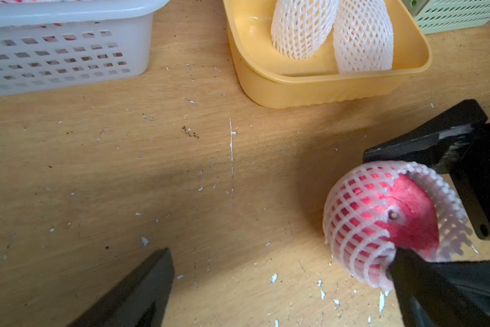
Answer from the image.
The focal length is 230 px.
Question: Is the yellow tray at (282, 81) left or right of the gripper, and by how much? (in cm)
Answer: right: 0.4 centimetres

Question: In the tool frame, what's the up-or-down component of the offset to the yellow tray from the tool axis? (in cm)
Answer: up: 3.1 centimetres

Question: how much further forward from the fingertips to the yellow tray
(in cm)
Answer: 13.9 centimetres

